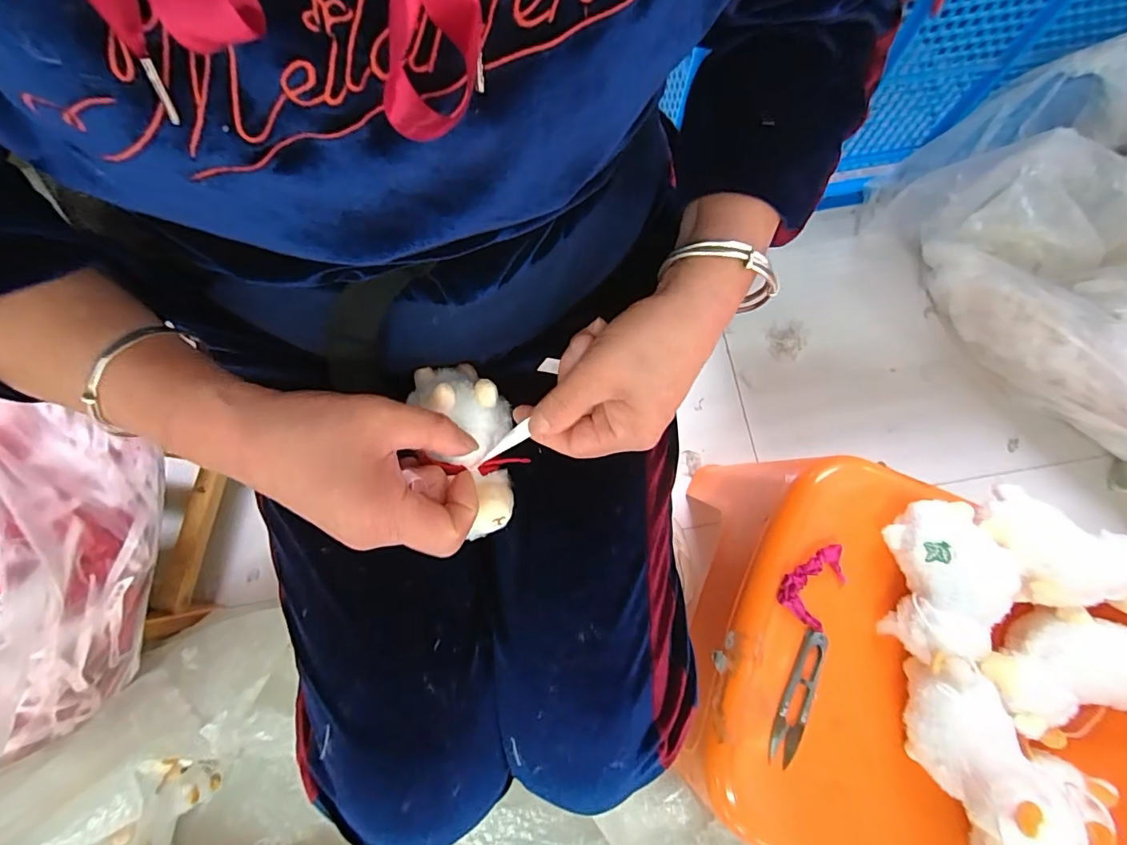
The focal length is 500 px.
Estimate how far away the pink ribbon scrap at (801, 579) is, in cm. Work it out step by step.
Edges: (838, 543), (803, 624)
Actual size ≈ 7.2 cm
Size in the image = √((838 - 803)² + (624 - 543)²) = 88 px
Distance from the camera = focal length × actual size / size in the image = 500 × 7.2 / 88 = 40.9 cm
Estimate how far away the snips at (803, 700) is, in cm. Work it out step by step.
Edges: (823, 633), (781, 766)
Actual size ≈ 11.1 cm
Size in the image = √((823 - 781)² + (766 - 633)²) = 139 px
Distance from the camera = focal length × actual size / size in the image = 500 × 11.1 / 139 = 39.9 cm
